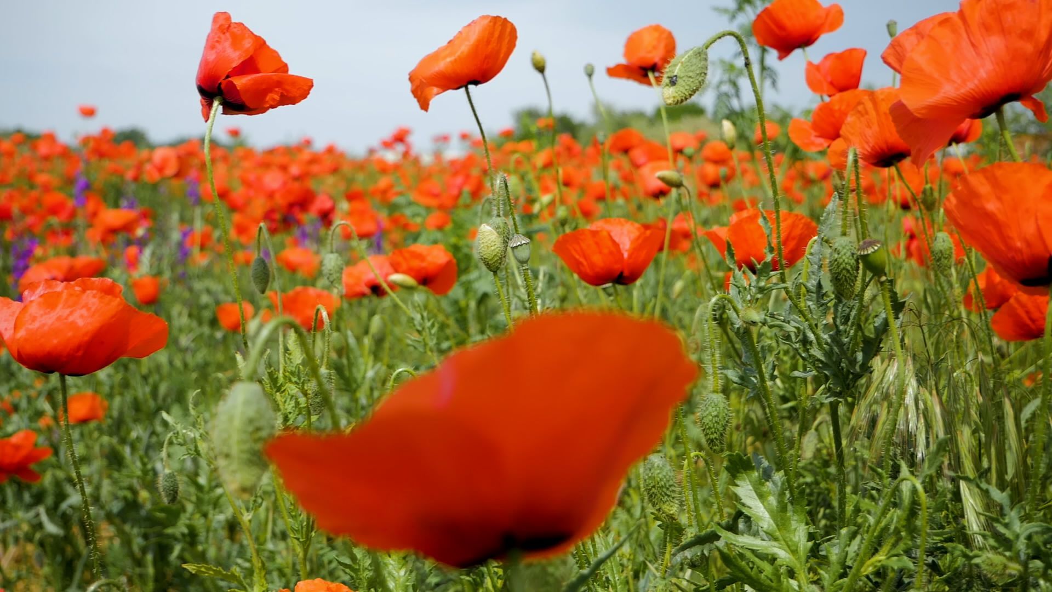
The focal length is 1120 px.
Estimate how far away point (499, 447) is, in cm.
17.3
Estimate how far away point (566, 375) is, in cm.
16.9
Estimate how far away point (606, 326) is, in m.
0.167
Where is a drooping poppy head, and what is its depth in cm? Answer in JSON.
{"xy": [499, 442], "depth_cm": 17.2}
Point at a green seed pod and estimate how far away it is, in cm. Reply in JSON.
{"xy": [242, 436], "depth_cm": 22.2}
